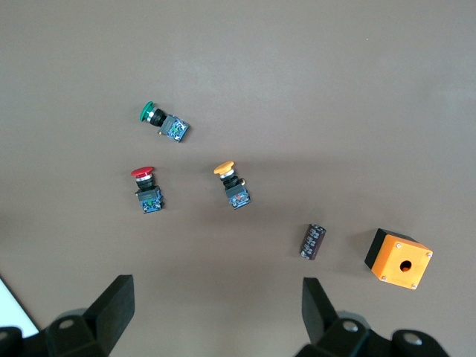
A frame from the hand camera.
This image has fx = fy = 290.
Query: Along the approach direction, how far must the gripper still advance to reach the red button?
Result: 33.7 cm.
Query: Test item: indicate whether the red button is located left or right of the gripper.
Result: Left.
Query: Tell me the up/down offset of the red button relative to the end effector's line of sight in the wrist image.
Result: Up by 3.3 cm.
